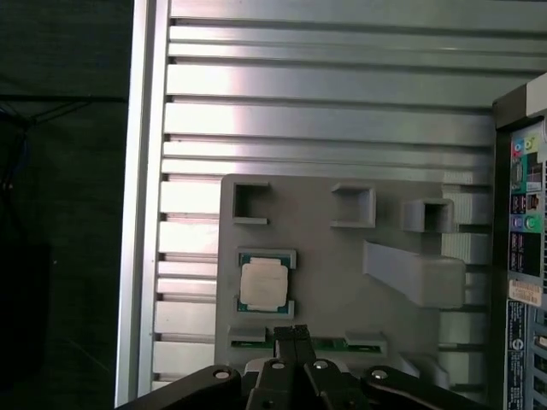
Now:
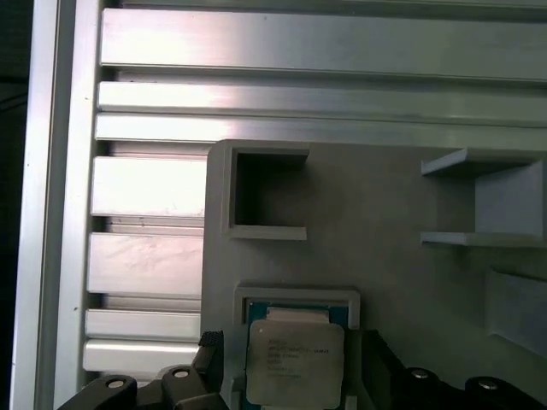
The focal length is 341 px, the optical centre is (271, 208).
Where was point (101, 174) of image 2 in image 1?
[165, 191]
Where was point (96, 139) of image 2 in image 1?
[162, 172]
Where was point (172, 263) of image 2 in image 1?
[202, 237]
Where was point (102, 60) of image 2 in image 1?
[165, 130]
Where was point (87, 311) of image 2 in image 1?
[158, 262]
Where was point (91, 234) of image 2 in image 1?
[160, 222]
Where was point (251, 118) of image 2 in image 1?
[243, 161]
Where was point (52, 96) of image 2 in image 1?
[138, 149]
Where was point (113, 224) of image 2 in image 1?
[170, 217]
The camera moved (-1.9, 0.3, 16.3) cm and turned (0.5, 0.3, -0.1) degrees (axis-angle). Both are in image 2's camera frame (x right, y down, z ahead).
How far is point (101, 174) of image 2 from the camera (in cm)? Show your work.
In image 1: (165, 191)
Lens distortion: small
Without the rotation = (165, 191) rotated by (-0.5, -0.3, 0.1) degrees = (163, 194)
Shift in x = 163 - 101 = 62 px
Pixels from centre = 163 - 271 = -108 px
Depth = (focal length · move right - pixels from centre · move ahead) / shift = (341 · (-1.9) - (-108) · 16.3) / 62 = (-647.9 - (-1760.4)) / 62 = 1112.5 / 62 = 17.9 cm
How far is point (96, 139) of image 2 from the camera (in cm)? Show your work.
In image 1: (162, 172)
Lens distortion: small
Without the rotation = (162, 172) rotated by (-0.5, -0.3, 0.1) degrees = (160, 175)
Shift in x = 160 - 96 = 64 px
Pixels from centre = 160 - 271 = -111 px
Depth = (focal length · move right - pixels from centre · move ahead) / shift = (341 · (-1.9) - (-111) · 16.3) / 64 = (-647.9 - (-1809.3)) / 64 = 1161.4 / 64 = 18.1 cm
